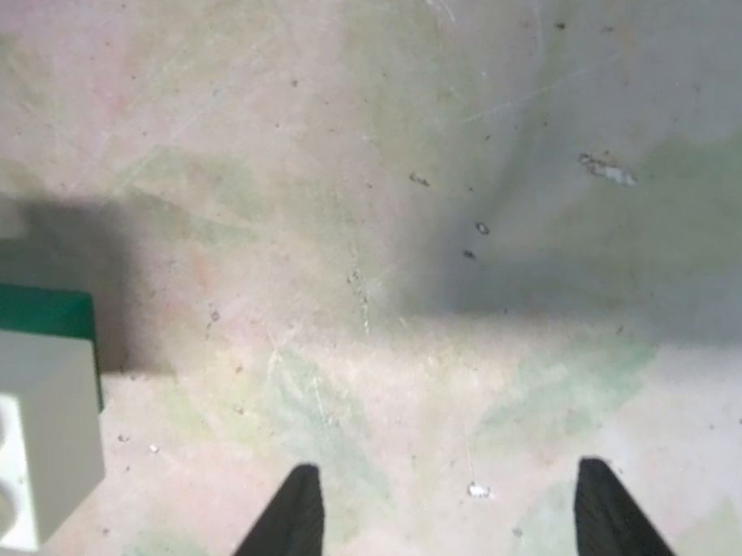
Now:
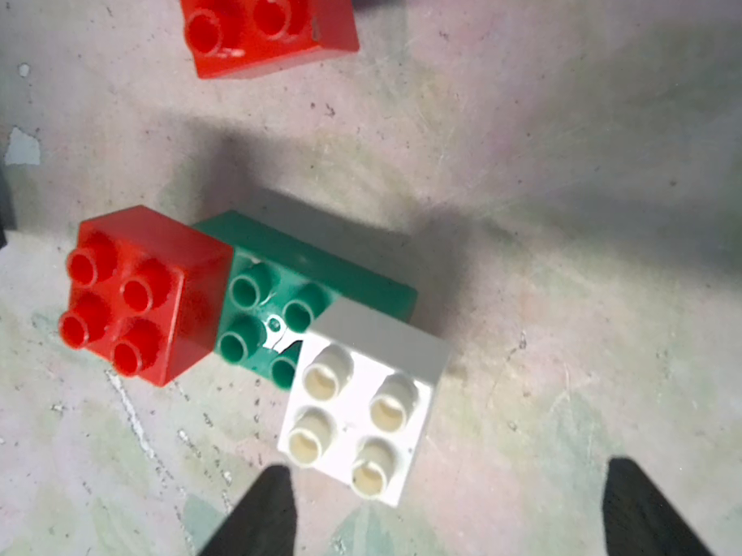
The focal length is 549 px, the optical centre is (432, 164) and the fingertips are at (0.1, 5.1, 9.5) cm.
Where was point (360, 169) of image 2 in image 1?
out of view
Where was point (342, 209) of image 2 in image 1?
out of view
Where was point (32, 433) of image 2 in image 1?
out of view
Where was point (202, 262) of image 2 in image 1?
out of view
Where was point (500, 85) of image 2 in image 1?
[85, 30]
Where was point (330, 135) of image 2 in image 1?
out of view
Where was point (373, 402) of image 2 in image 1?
out of view
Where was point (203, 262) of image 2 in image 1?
out of view
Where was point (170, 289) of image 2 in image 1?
out of view
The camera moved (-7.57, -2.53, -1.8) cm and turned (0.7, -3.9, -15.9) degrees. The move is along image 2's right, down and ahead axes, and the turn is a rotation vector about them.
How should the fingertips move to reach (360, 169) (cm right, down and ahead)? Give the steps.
Match in image 1: out of view, so can't triangulate
Depth ≈ 15.8 cm
Right of the camera = (x − centre x) × depth ÷ focal length = (360 − 432) × 15.8 ÷ 549 = -2.1 cm
Down from the camera = (y − centre y) × depth ÷ focal length = (169 − 164) × 15.8 ÷ 549 = 0.1 cm
Offset = (right, down, depth) − fingertips = (-2.1, 0.1, 15.8) − (0.1, 5.1, 9.5) = (-2.2, -5.0, 6.3) cm
Between the fingers? no
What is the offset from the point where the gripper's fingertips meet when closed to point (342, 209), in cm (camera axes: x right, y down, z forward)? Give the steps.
Match in image 1: out of view, so can't triangulate
Depth ≈ 16.1 cm
Right of the camera = (x − centre x) × depth ÷ focal length = (342 − 432) × 16.1 ÷ 549 = -2.6 cm
Down from the camera = (y − centre y) × depth ÷ focal length = (209 − 164) × 16.1 ÷ 549 = 1.3 cm
Offset = (right, down, depth) − fingertips = (-2.6, 1.3, 16.1) − (0.1, 5.1, 9.5) = (-2.7, -3.8, 6.6) cm
Between the fingers? no
